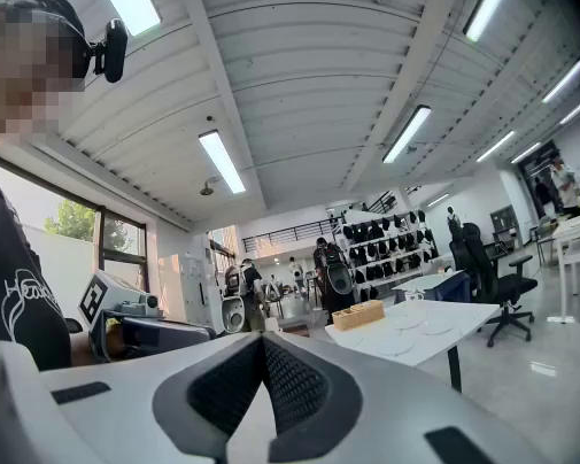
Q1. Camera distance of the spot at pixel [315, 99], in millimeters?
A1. 1790

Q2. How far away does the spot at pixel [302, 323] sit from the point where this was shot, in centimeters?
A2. 321.9

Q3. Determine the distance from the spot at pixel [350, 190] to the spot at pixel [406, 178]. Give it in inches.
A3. 70.3

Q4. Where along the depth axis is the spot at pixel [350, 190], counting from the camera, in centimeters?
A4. 397.7

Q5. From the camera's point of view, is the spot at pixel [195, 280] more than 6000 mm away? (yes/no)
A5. No

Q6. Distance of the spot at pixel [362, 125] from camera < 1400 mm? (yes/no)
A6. No

